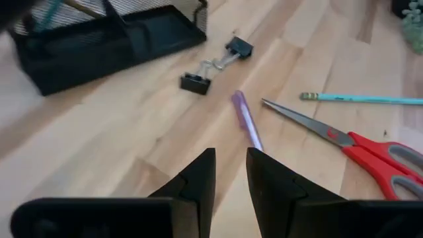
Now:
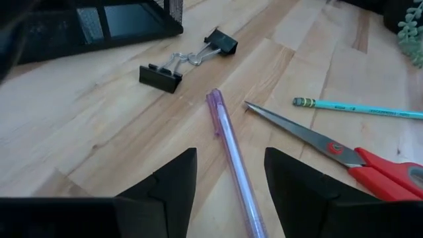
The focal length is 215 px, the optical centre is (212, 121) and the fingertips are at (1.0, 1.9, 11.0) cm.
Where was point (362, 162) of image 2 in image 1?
[353, 143]
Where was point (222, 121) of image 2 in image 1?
[245, 116]
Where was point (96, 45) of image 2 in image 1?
[142, 59]
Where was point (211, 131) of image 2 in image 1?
[237, 125]
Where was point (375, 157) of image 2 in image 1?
[363, 139]
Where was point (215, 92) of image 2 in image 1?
[238, 93]
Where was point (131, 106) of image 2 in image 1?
[177, 108]
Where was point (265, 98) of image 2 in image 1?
[277, 94]
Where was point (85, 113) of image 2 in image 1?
[145, 115]
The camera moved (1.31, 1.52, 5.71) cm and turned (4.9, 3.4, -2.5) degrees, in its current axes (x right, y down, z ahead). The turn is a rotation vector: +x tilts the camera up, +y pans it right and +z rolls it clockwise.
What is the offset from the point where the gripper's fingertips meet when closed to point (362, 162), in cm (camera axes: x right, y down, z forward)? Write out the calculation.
In image 1: (353, 143)
Lens distortion: small
With the camera's turn undone = (353, 143) rotated by (-4.9, -3.4, 2.5) degrees = (336, 166)
Parallax in x = 336 - 362 = -26 px
Pixels from centre = 336 - 212 = 124 px
Depth = (focal length * move right - pixels from centre * move ahead) / parallax = (215 * 1.31 - 124 * 5.71) / (-26) = (281.65 - 708.04) / (-26) = -426.39 / (-26) = 16.4 cm
Right of the camera: about 11.6 cm
Down from the camera: about 3.2 cm
Offset = (right, down, depth) - fingertips = (11.6, 3.2, 16.4) - (1.0, 1.9, 11.0) = (10.6, 1.3, 5.4) cm
Is that point where the fingertips would close? no
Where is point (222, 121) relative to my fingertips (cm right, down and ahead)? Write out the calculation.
In image 1: (245, 116)
Lens distortion: small
With the camera's turn undone = (245, 116) rotated by (-4.9, -3.4, 2.5) degrees = (232, 136)
Parallax in y = 136 - 121 = 15 px
Pixels from centre = 136 - 121 = 15 px
Depth = (focal length * move down - pixels from centre * move ahead) / parallax = (215 * 1.52 - 15 * 5.71) / 15 = (326.8 - 85.65) / 15 = 241.15 / 15 = 16.1 cm
Right of the camera = (x - centre x) * depth / focal length = (222 - 212) * 16.1 / 215 = 0.7 cm
Down from the camera = (y - centre y) * depth / focal length = (121 - 121) * 16.1 / 215 = 0.0 cm
Offset = (right, down, depth) - fingertips = (0.7, 0.0, 16.1) - (1.0, 1.9, 11.0) = (-0.3, -1.9, 5.1) cm
Is that point where the fingertips would close? no
